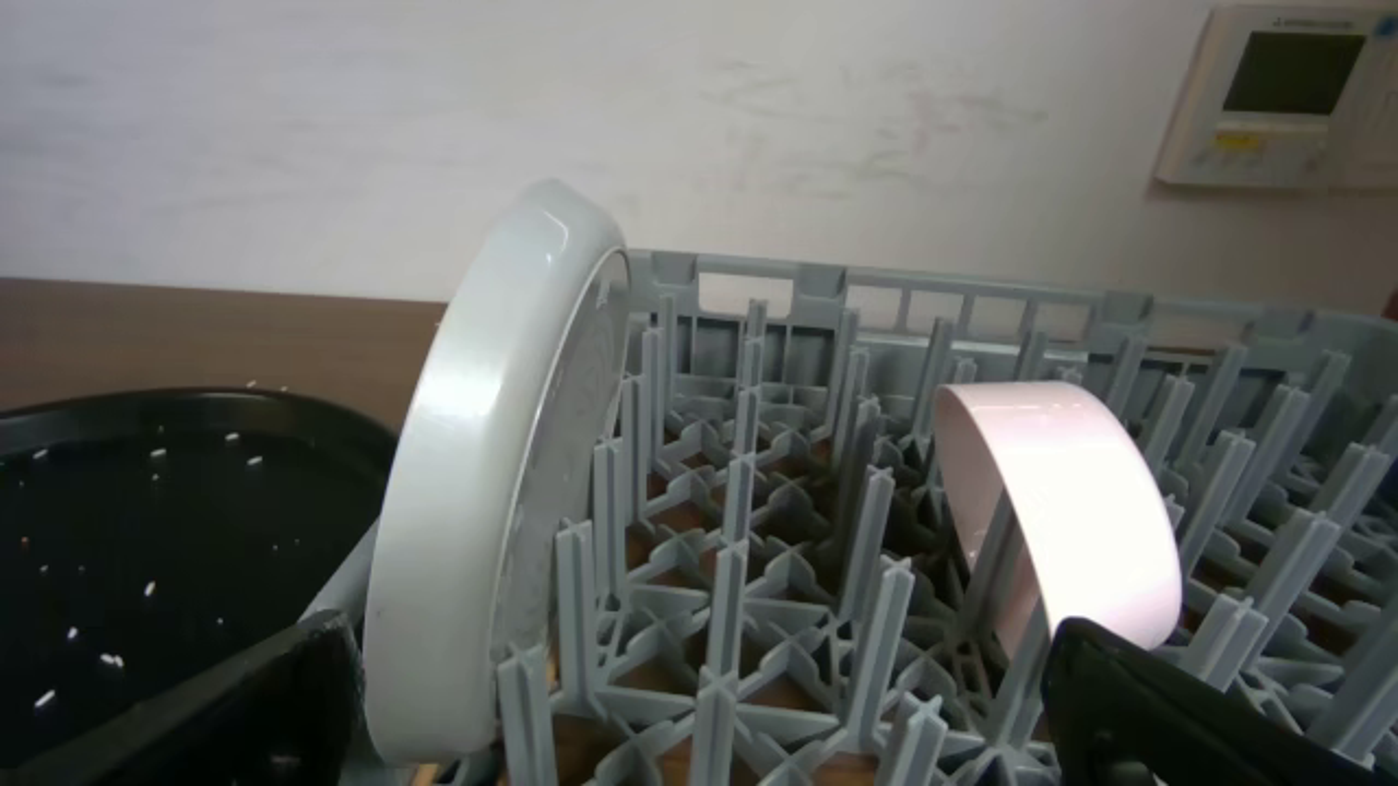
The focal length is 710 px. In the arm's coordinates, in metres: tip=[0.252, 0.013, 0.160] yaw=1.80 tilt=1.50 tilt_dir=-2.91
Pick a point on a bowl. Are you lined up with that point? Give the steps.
Bowl: pixel (492, 481)
Going straight down, the gripper lands: below the picture
Error right in the picture ≈ -0.043 m
Error up in the picture ≈ 0.058 m
Picture right, in the arm's axes = (cos(yaw), sin(yaw)) = (cos(1.80), sin(1.80)) = (-0.227, 0.974)
Picture up, in the arm's axes = (-sin(yaw), cos(yaw)) = (-0.974, -0.227)
Move = error right × picture right + error up × picture up = -0.043 × (-0.227, 0.974) + 0.058 × (-0.974, -0.227) = (-0.047, -0.055) m
Target = tip + move = (0.252, 0.013) + (-0.047, -0.055) = (0.205, -0.042) m
Distance to move = √((-0.047)² + (-0.055)²) = 0.072 m
Lined up (within 0.02 m)? 0.072 ≥ 0.02, so no
